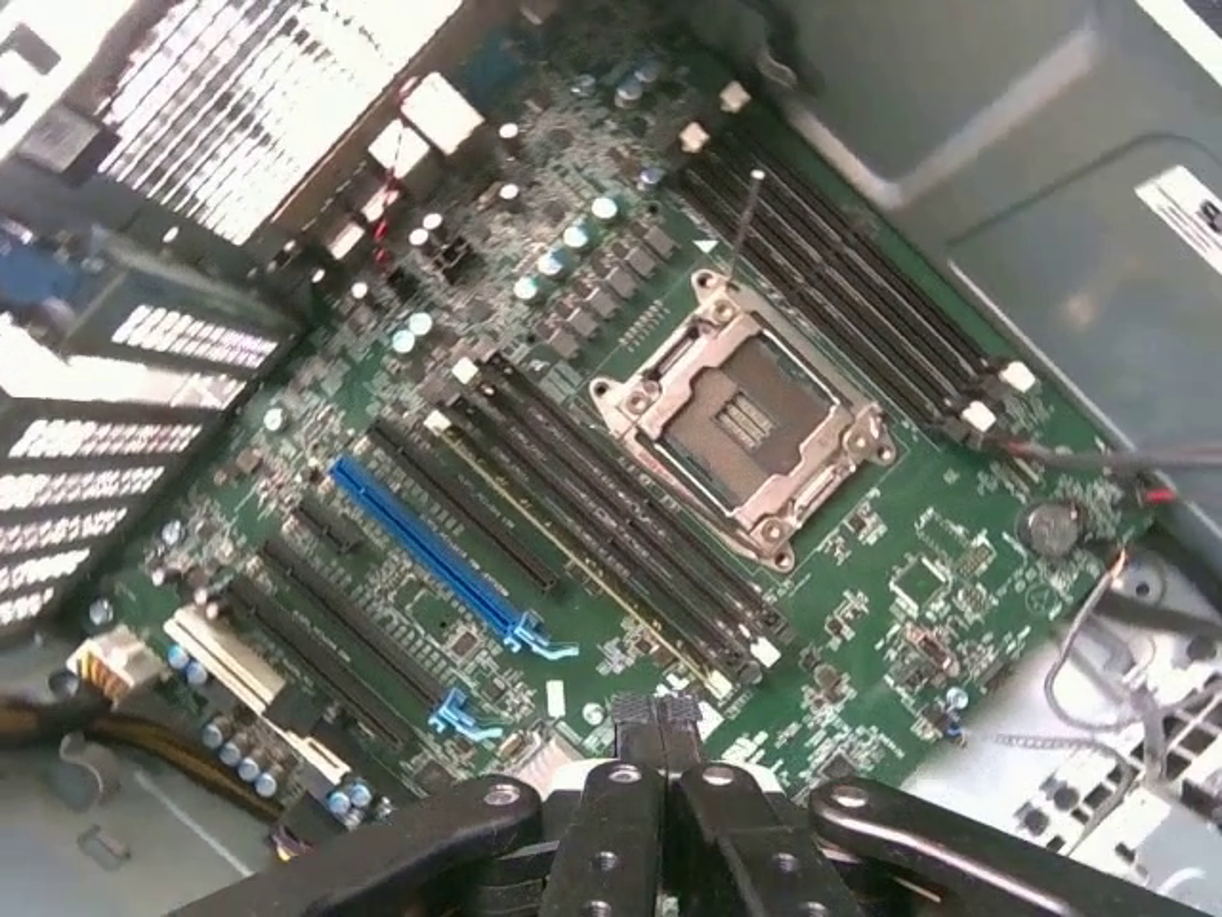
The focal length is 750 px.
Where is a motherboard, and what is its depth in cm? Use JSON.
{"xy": [642, 415], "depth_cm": 28.0}
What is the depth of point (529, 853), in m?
0.095
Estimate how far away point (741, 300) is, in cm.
28.2
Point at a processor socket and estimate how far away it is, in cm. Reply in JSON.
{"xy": [736, 415], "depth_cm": 28.4}
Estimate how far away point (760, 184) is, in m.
0.277
